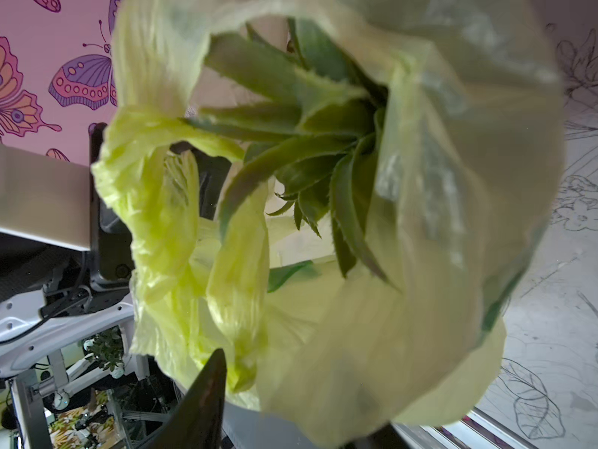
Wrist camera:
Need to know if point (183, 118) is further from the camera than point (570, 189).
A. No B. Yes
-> A
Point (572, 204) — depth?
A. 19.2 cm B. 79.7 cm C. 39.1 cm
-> A
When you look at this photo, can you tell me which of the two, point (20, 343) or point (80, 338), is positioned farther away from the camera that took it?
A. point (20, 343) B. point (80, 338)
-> B
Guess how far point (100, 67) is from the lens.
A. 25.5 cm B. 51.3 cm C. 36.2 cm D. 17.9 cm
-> B
